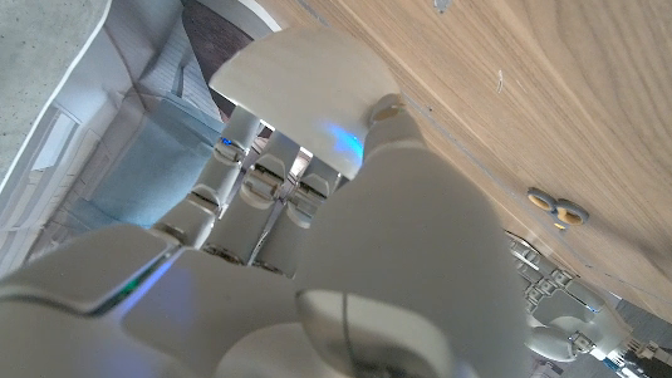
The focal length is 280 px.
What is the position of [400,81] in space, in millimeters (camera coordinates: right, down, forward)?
(96, -154, 453)

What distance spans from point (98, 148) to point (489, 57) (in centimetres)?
70.1

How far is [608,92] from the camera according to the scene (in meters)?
0.243

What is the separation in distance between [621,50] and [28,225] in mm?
869

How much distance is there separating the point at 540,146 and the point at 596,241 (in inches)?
12.47

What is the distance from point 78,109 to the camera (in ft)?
1.582

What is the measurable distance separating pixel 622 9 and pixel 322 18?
33.2 centimetres

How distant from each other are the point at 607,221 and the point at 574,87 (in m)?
0.304

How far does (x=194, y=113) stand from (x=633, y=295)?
1.077m

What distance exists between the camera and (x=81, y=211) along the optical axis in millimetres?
530

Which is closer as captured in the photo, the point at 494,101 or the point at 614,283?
the point at 494,101

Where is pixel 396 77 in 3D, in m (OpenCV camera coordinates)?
(0.090, -0.158, 0.448)

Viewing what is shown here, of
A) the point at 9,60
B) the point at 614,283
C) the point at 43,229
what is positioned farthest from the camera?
the point at 614,283

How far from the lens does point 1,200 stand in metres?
0.432

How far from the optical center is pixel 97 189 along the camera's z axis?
0.533 meters

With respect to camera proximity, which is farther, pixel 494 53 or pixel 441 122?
pixel 441 122

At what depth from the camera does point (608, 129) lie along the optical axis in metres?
0.280

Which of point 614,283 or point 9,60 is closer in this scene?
point 9,60

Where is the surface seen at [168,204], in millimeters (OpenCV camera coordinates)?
(-356, 30, 557)

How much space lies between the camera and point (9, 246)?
0.482m

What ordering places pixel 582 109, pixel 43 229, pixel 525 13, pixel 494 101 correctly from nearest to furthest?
pixel 525 13
pixel 582 109
pixel 494 101
pixel 43 229

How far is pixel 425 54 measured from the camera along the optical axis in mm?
345

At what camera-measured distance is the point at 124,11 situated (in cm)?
48.1
